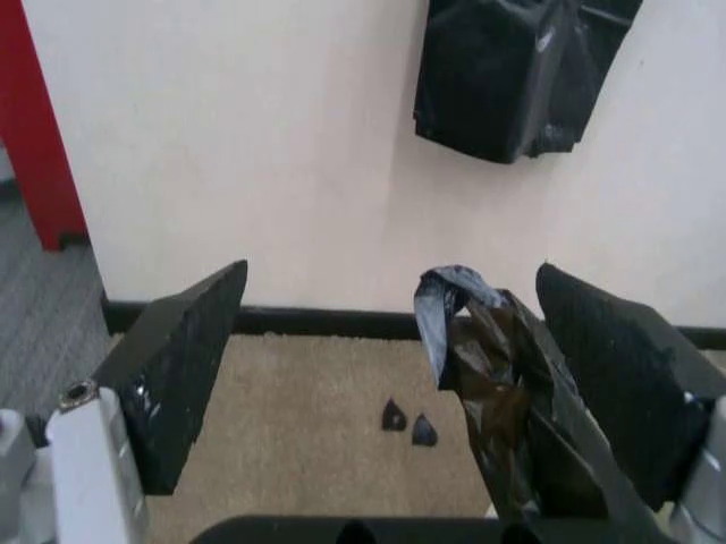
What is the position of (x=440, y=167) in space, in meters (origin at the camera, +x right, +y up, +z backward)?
(0.122, 0.123, -0.563)

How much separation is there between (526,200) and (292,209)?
15.26 inches

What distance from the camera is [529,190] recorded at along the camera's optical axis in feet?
1.981

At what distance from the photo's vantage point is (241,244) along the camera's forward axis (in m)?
0.587

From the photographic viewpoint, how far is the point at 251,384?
0.624 metres

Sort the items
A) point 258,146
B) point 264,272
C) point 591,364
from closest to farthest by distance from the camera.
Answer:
1. point 591,364
2. point 258,146
3. point 264,272

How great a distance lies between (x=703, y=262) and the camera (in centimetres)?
74.4

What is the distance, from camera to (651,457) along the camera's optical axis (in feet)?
0.255

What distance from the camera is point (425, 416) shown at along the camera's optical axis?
65.7 cm

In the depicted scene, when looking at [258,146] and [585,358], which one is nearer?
[585,358]

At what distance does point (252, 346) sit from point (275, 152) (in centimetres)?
28.5

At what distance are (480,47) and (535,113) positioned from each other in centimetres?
10.2

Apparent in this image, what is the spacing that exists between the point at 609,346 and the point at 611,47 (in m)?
0.511

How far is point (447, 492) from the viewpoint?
0.579 m

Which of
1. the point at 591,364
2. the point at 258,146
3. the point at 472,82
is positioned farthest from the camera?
the point at 258,146

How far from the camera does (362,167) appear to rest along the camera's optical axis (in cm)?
54.6

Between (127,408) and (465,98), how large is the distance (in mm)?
419

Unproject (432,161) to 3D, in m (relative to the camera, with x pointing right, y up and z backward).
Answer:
(0.108, 0.128, -0.557)

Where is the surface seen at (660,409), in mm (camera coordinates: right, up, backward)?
(62, -21, -76)

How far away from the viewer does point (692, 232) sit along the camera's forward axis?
69.5 centimetres

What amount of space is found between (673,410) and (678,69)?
2.119 ft

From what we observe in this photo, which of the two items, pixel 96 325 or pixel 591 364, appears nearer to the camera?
pixel 591 364

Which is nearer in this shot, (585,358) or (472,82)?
(585,358)
